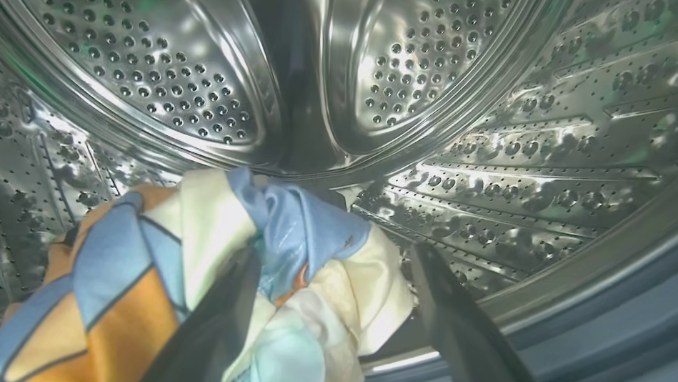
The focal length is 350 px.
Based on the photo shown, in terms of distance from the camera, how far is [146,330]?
0.293 ft

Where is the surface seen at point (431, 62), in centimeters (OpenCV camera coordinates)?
(8.6, -11.9, 33.0)

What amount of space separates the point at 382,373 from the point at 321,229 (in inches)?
2.65

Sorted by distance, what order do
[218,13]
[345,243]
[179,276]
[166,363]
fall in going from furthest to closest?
[218,13], [345,243], [179,276], [166,363]

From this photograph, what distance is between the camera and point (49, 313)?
0.09 metres

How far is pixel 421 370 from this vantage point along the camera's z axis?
131 mm

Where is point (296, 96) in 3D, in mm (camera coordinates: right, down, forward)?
(-39, -89, 341)

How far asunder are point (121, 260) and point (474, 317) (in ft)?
0.29

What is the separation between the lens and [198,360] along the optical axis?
68 mm

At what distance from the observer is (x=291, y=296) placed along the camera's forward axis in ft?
0.40

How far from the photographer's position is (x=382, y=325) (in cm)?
14.3

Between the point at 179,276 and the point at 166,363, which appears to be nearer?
the point at 166,363

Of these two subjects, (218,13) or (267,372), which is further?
(218,13)

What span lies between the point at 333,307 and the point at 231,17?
276mm

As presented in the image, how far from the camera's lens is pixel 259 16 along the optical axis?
0.31 metres

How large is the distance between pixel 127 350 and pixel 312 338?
56 mm

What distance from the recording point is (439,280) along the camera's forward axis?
85mm

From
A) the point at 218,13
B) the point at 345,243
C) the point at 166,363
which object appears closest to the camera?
the point at 166,363

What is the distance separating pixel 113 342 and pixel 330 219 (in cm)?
7.0

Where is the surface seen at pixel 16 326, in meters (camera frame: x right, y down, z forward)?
(-0.082, 0.034, 0.084)

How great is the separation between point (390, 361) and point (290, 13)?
0.28 m

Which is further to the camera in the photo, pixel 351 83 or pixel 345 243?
pixel 351 83

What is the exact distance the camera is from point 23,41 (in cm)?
28.4
